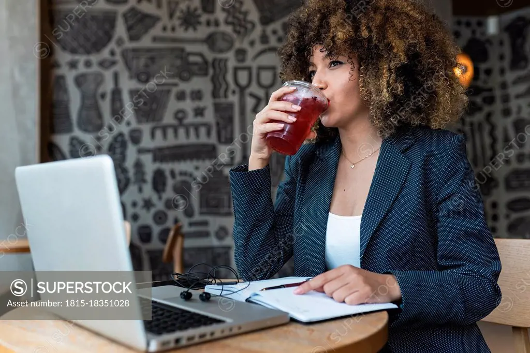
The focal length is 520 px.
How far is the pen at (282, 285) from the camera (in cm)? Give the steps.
Edge pixels: (260, 290), (310, 279)
True span across the view ≈ 10.8 cm
Span in pixels = sqrt((310 - 260)^2 + (290 - 279)^2) = 51 px
Depth = focal length * true span / span in pixels = 520 * 10.8 / 51 = 110.1 cm
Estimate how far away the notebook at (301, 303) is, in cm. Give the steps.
Edge pixels: (204, 288), (397, 306)
True span across the view ≈ 36.2 cm
Span in pixels = sqrt((397 - 204)^2 + (306 - 288)^2) = 194 px
Depth = focal length * true span / span in pixels = 520 * 36.2 / 194 = 97.0 cm
